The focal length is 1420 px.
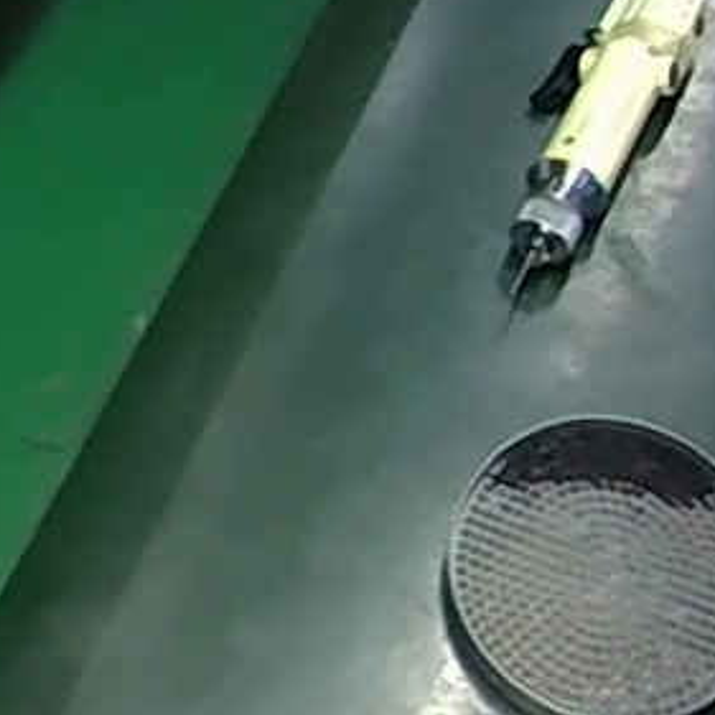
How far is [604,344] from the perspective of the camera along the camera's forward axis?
577mm

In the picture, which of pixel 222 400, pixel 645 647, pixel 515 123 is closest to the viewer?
pixel 645 647

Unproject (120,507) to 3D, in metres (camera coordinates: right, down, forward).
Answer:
(-0.087, 0.055, 0.536)

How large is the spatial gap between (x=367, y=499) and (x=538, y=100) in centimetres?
21.2

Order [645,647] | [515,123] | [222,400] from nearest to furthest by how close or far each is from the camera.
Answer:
[645,647]
[222,400]
[515,123]

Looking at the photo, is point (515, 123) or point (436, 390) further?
point (515, 123)

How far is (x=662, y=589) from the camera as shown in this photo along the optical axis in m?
0.51

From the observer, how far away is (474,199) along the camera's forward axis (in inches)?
24.22

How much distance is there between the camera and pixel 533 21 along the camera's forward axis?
66.0 centimetres

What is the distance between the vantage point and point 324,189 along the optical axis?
61.8 cm

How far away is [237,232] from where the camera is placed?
0.60 metres

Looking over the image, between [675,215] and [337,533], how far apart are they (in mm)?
208

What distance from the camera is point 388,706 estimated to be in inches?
19.70

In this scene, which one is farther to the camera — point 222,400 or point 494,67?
point 494,67

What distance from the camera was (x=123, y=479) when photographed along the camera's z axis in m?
0.54

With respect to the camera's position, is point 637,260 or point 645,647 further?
point 637,260

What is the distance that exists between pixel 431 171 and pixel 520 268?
7.1cm

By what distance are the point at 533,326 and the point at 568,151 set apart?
0.07 metres

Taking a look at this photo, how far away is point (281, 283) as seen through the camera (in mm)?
585

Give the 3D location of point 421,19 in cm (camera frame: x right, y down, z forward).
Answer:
(3.0, -15.9, 65.7)

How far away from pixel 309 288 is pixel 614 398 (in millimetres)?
131

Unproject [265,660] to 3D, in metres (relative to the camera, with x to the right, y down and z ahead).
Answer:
(-0.031, 0.104, 0.505)

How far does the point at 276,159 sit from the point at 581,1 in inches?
6.66
